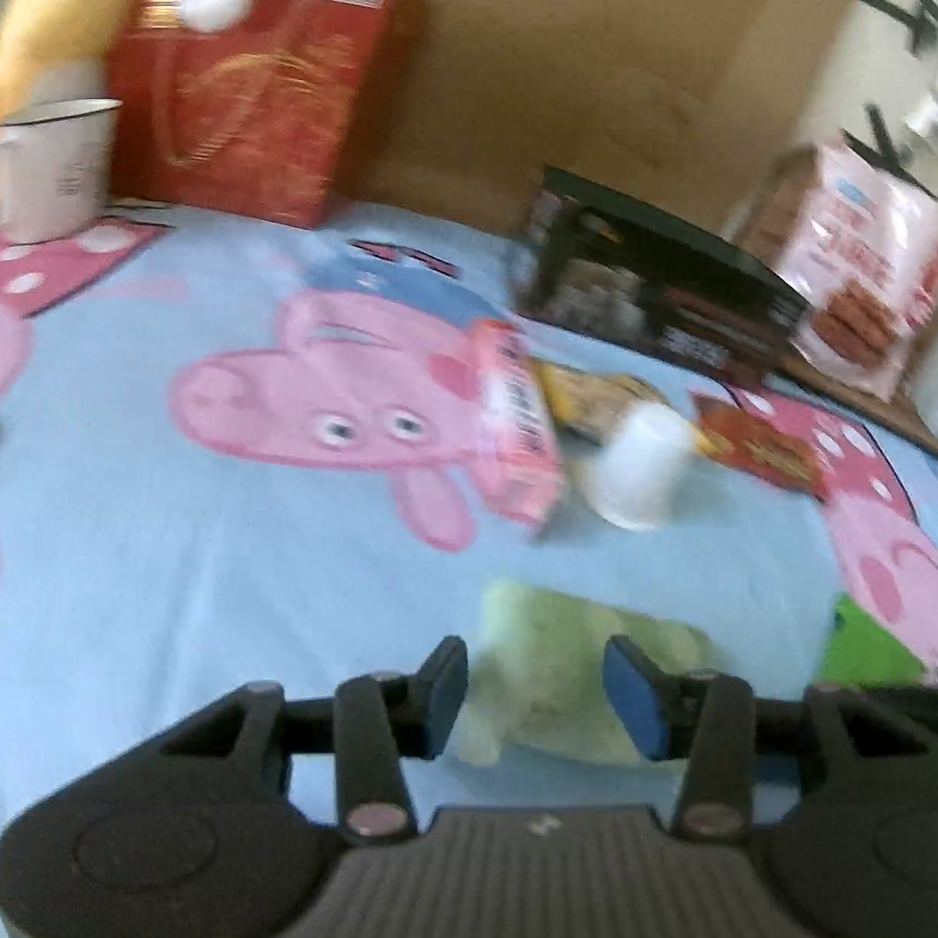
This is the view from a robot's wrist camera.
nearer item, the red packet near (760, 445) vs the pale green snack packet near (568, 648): pale green snack packet
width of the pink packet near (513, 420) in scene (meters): 0.031
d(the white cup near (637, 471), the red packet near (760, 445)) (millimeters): 135
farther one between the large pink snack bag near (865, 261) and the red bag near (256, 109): large pink snack bag
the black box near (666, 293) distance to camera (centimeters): 33.5
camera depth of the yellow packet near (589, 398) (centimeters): 25.8
